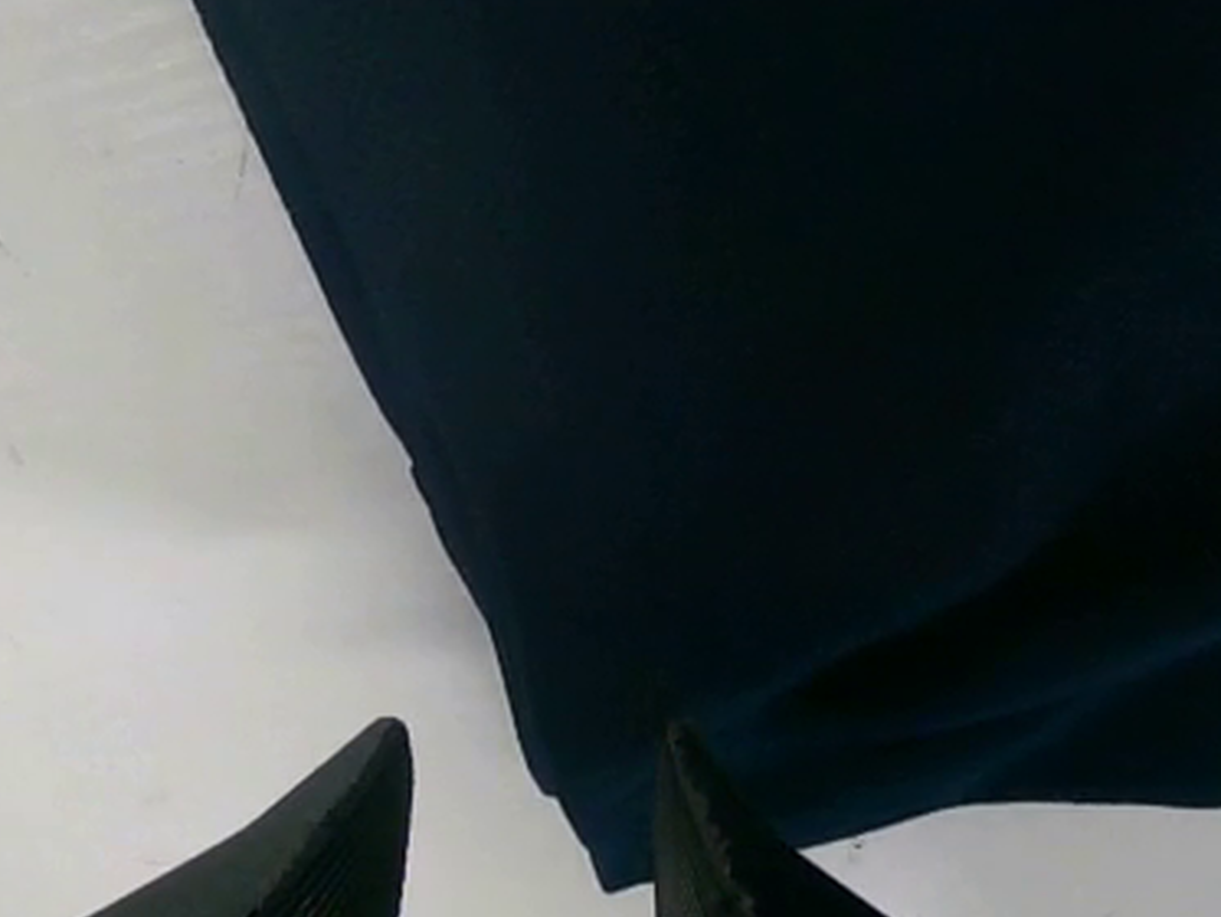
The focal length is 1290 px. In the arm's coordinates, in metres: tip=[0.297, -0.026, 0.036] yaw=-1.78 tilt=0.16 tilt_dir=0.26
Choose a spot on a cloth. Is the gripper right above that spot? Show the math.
Cloth: at (973, 286)
Spot straight below the gripper: (539, 627)
Offset right in the image ≈ 0.045 m
Offset up in the image ≈ 0.049 m
Image right, in the arm's axes = (cos(yaw), sin(yaw)) = (cos(-1.78), sin(-1.78)) = (-0.208, -0.978)
Image up, in the arm's axes = (-sin(yaw), cos(yaw)) = (0.978, -0.208)
Move = offset right × image right + offset up × image up = 0.045 × (-0.208, -0.978) + 0.049 × (0.978, -0.208) = (0.039, -0.054) m
New position = tip + move = (0.297, -0.026) + (0.039, -0.054) = (0.336, -0.080) m
Length of the move = √(0.039² + (-0.054)²) = 0.067 m
Lined up (within 0.02 m)? 0.067 ≥ 0.02, so no
